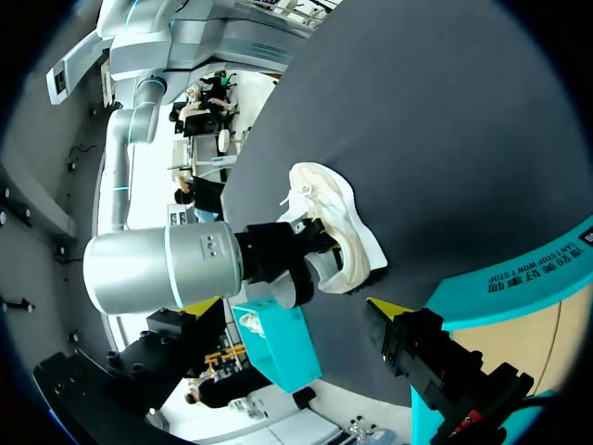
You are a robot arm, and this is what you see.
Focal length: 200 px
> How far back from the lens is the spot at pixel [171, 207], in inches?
~113.8 in.
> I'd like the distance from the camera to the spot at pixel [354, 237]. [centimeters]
~31.9 cm.
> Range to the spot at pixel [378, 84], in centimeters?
~26.1 cm.
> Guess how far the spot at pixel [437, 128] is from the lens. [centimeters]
~20.2 cm.
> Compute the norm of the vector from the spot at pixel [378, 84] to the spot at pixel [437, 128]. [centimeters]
~14.0 cm.
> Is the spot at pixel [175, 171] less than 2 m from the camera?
No.
